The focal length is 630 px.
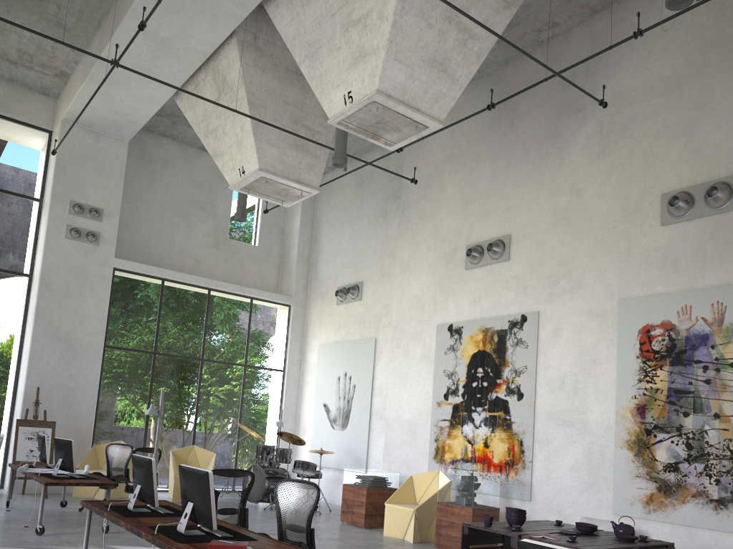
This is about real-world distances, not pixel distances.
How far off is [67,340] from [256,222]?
20.0ft

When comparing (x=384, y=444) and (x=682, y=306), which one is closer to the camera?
(x=682, y=306)

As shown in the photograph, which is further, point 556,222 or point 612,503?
point 556,222

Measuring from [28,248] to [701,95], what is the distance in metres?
25.3

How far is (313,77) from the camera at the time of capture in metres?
9.36

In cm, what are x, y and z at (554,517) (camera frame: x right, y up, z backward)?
(282, -361, -902)

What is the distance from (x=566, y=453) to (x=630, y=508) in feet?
4.05

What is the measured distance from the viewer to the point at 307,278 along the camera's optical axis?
55.9ft

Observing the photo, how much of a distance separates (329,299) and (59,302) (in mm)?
6185

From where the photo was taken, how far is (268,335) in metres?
39.3

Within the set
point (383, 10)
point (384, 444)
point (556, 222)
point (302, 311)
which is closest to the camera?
point (383, 10)

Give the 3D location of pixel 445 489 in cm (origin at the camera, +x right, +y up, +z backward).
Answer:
(543, -1461, -4155)

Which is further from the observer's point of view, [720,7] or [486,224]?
[486,224]

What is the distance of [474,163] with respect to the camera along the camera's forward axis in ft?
40.0

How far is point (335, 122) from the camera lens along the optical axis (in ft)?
29.9

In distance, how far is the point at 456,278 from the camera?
11881 millimetres

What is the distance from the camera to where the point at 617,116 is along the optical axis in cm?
989

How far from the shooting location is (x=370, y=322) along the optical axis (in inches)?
570

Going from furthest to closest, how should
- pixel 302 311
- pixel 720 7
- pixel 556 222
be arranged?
pixel 302 311
pixel 556 222
pixel 720 7

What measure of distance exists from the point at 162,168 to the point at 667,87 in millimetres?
11351

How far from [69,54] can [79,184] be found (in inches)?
100

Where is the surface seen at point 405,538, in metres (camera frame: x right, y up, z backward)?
(0.64, -4.29, -9.82)

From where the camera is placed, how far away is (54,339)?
1298 cm
